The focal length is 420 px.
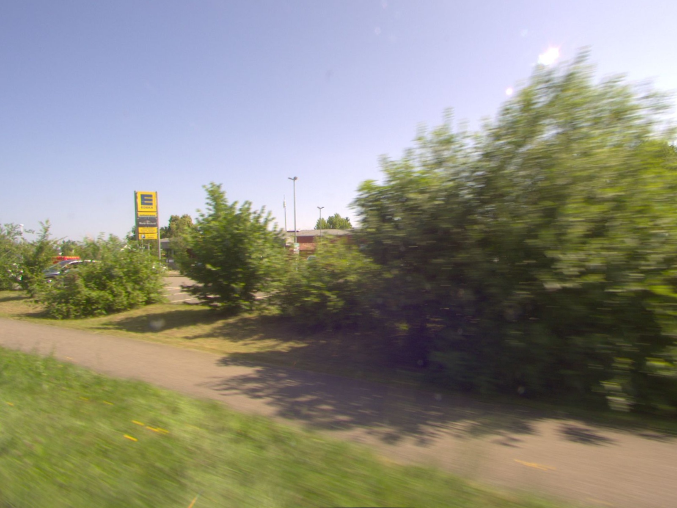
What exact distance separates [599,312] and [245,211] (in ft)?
34.1

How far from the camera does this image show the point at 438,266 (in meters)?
5.83

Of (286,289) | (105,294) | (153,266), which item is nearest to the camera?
(286,289)

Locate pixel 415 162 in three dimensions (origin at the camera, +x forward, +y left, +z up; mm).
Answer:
(6039, -1132, 1290)

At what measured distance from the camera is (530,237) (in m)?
4.72

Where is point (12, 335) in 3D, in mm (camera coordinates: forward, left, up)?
(9874, 7330, -1774)

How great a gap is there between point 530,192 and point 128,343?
808 centimetres

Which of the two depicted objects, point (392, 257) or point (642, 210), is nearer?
point (642, 210)

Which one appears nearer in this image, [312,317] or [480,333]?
[480,333]

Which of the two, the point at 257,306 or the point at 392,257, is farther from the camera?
the point at 257,306

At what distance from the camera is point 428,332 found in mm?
6235

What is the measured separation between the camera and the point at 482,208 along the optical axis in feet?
19.2

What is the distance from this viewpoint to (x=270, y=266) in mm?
10072

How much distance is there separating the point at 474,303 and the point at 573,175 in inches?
76.3

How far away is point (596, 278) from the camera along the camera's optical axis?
13.4 ft

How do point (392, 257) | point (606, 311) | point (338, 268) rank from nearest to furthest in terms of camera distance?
point (606, 311) < point (392, 257) < point (338, 268)

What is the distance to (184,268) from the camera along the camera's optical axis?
38.4 feet

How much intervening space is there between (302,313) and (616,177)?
6515 mm

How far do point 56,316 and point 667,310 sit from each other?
15488mm

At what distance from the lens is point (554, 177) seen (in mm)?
4496

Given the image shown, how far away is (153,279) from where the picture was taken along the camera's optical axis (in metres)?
17.1

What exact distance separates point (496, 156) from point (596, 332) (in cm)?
257

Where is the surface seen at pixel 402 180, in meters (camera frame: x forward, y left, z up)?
(7.53, -1.17, 1.29)
